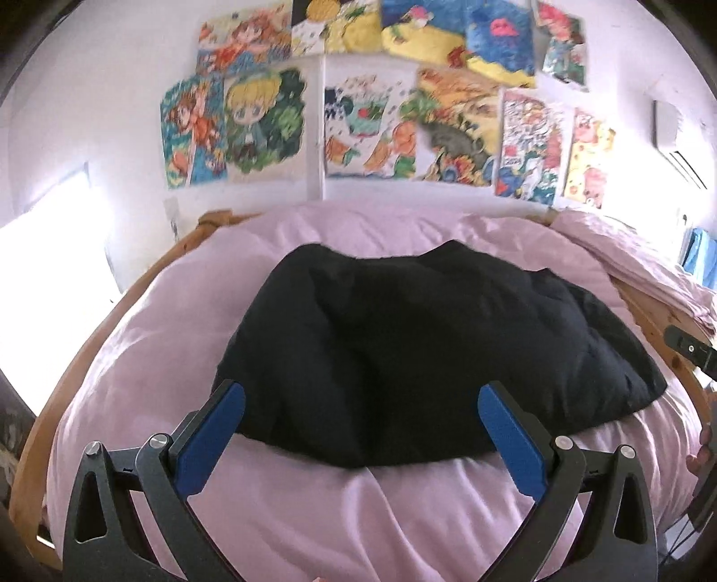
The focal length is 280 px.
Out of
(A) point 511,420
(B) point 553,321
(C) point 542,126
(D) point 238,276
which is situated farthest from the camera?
(C) point 542,126

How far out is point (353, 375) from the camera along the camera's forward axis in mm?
239

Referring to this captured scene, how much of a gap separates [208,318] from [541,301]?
42.1 centimetres

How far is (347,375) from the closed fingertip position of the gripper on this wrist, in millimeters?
113

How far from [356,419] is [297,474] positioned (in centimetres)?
7.2

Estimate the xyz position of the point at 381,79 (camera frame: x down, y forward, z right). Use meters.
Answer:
(-0.619, 0.576, 0.058)

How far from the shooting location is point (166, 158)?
65.6 cm

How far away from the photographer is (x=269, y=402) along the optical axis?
0.20 meters

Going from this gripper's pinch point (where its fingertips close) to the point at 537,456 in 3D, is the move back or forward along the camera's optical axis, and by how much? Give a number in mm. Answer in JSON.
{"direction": "back", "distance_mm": 72}

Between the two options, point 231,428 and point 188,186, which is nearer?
point 231,428

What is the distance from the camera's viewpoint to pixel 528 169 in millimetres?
722

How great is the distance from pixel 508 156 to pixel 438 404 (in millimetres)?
851

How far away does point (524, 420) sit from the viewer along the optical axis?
7.6 centimetres

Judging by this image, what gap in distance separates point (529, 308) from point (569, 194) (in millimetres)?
889

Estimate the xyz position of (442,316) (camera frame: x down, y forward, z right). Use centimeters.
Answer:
(1.4, 25.8, 8.0)

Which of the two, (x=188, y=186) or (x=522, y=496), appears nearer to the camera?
(x=522, y=496)

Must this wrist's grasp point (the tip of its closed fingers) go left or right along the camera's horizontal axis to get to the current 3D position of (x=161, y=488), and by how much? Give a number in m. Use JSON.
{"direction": "left", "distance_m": 0.050}

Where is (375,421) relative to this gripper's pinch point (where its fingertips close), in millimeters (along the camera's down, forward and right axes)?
(63, 78, 13)

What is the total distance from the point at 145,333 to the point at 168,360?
0.08 m

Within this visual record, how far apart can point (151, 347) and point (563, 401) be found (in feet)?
1.52

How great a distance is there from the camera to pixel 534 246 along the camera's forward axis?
598 mm

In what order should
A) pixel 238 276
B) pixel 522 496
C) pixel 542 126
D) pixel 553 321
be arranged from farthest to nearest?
pixel 542 126
pixel 238 276
pixel 553 321
pixel 522 496

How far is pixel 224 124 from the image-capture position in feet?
2.03

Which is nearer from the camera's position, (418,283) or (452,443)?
(452,443)

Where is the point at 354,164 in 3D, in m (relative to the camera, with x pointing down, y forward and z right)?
(-0.394, 0.722, -0.017)

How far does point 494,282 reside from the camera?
11.31 inches

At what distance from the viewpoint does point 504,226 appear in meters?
0.70
